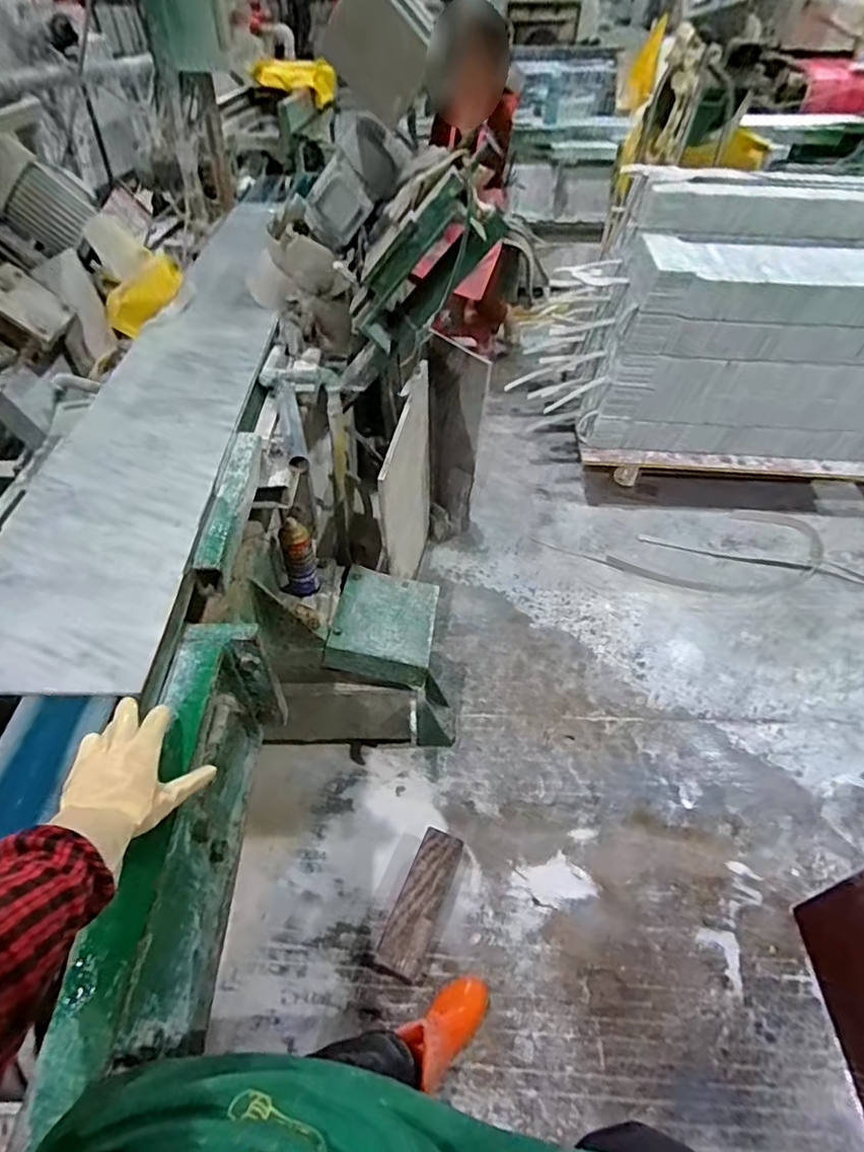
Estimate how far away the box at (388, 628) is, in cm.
128.8
